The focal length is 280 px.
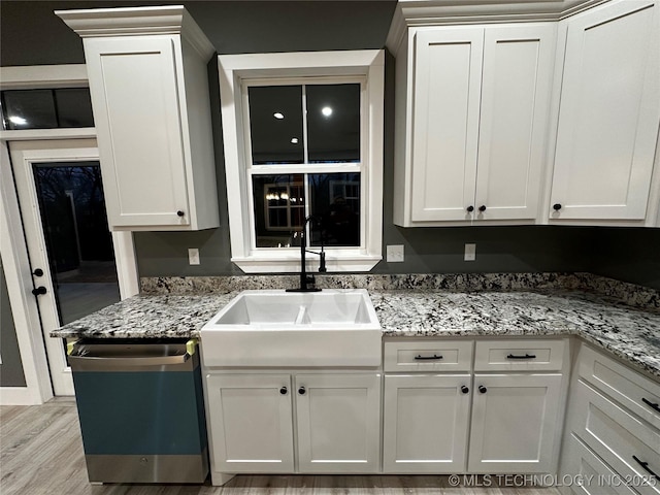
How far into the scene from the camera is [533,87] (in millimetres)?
1435

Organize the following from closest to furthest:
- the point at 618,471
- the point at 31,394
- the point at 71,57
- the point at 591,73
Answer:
the point at 618,471, the point at 591,73, the point at 71,57, the point at 31,394

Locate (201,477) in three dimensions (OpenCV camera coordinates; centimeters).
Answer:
(-65, 117, 142)

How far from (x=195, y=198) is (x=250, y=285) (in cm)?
69

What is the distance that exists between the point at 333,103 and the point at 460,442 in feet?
6.97

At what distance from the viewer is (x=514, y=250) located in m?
1.90

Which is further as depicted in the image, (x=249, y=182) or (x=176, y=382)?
(x=249, y=182)

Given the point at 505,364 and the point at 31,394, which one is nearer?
the point at 505,364

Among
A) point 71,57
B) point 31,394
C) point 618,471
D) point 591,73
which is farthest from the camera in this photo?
point 31,394

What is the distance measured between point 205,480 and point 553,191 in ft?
8.04

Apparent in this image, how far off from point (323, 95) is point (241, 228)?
1.06 m

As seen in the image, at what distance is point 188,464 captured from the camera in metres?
1.41

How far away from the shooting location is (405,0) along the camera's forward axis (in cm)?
133

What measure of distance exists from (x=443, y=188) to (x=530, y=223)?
1.73 feet

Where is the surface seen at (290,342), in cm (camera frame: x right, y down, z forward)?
(-19, 45, 131)

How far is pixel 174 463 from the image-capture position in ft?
4.64

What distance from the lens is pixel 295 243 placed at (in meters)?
2.04

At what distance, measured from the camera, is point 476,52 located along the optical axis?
141 cm

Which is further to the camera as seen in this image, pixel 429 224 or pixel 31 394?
pixel 31 394

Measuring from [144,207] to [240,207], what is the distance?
54 centimetres

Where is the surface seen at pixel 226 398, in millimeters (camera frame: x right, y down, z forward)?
(-514, 750, 1392)

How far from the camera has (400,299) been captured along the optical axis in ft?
5.67

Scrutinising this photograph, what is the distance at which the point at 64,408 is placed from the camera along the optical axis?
2.14m
